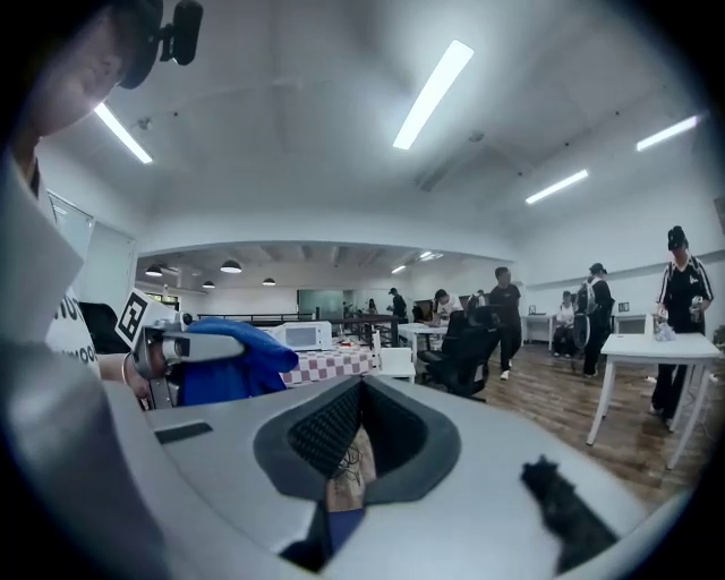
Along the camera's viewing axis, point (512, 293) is 2.14 m out.
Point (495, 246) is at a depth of 3.37 m.
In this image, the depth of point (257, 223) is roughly 2.22 m.
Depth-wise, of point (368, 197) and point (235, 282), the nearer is point (368, 197).
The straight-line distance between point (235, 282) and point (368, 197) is 4.25 m.
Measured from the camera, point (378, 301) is 5.05 m away.
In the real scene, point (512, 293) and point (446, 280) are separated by 3.08 m, point to point.
